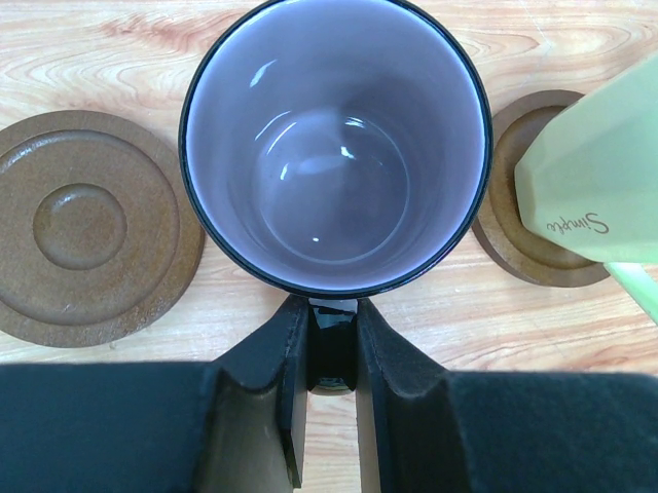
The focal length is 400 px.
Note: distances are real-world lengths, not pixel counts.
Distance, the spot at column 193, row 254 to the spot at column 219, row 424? approx 0.170 metres
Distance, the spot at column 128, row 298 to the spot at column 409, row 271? approx 0.137 metres
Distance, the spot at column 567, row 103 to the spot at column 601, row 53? approx 0.050 metres
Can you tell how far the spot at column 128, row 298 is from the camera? Close to 0.186 metres.
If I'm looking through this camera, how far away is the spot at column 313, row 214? About 0.179 metres from the camera.
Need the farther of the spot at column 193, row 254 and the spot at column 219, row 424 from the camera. The spot at column 193, row 254 is the more distant one.
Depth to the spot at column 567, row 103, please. Maybe 0.222 metres.
